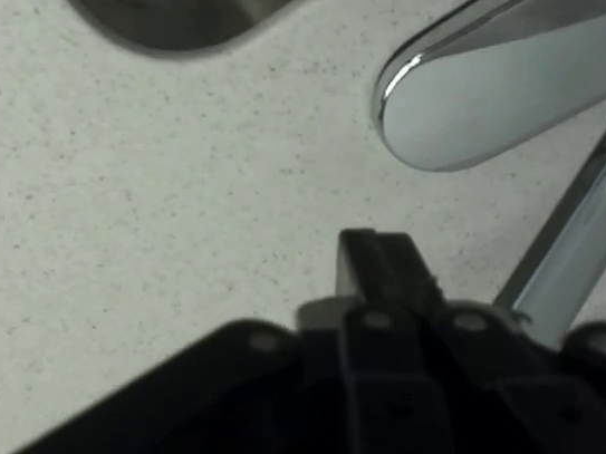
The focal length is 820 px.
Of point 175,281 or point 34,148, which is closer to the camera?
point 34,148

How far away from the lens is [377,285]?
144 mm

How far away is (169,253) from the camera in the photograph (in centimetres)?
33.3

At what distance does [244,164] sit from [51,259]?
8.7cm

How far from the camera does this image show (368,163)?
1.070 ft

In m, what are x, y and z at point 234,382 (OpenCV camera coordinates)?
(-0.009, 0.021, 0.112)

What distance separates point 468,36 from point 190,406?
22.0cm

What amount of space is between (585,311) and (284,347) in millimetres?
293

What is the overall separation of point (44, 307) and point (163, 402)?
24.7cm

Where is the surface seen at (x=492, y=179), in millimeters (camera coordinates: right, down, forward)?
(76, -20, 341)

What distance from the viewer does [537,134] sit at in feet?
1.060

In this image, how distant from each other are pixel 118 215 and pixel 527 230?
17.3 centimetres

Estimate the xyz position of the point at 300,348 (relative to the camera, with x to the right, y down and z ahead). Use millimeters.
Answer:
(-1, 18, 126)

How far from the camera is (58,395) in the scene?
368mm

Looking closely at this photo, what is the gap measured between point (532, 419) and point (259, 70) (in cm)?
21.2

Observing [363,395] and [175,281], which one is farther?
[175,281]

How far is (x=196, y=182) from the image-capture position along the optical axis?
316 millimetres

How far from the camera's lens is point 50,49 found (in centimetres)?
27.3

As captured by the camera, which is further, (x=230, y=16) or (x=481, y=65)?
(x=230, y=16)

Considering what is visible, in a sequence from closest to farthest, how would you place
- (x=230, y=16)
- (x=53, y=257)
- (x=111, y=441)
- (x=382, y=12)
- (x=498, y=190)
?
(x=111, y=441) → (x=382, y=12) → (x=53, y=257) → (x=498, y=190) → (x=230, y=16)

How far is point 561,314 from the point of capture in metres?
0.197

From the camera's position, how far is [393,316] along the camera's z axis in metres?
0.132

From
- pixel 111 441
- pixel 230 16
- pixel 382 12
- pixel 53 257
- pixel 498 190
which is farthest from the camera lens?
pixel 230 16
